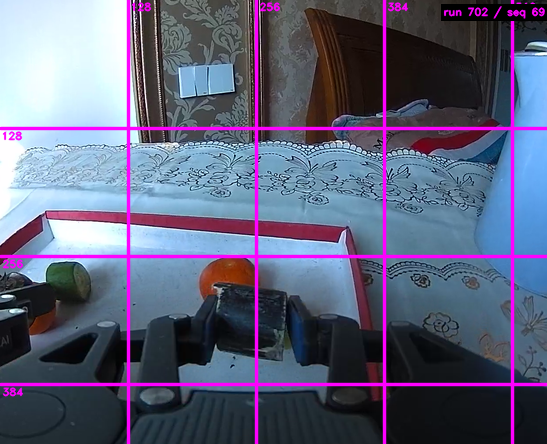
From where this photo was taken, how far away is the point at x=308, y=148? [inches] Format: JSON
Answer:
{"answer_in": 22.0}
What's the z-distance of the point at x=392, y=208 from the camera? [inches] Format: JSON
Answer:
{"answer_in": 15.5}
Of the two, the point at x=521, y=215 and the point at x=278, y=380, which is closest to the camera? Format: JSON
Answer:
{"answer": "point at x=278, y=380"}
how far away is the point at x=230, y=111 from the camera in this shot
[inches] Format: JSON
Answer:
{"answer_in": 39.2}
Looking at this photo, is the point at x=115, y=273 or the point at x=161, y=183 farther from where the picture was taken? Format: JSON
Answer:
{"answer": "point at x=161, y=183"}
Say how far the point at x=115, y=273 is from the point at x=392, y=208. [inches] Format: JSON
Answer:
{"answer_in": 12.7}
